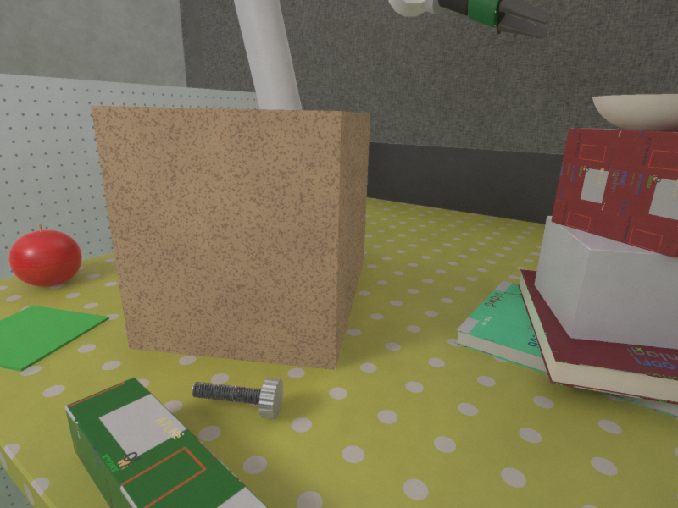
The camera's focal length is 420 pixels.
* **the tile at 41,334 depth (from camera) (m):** 0.42
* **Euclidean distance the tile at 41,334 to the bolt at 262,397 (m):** 0.27
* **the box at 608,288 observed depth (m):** 0.34
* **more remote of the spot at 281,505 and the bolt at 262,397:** bolt at 262,397
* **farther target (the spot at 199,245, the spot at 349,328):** spot at 349,328
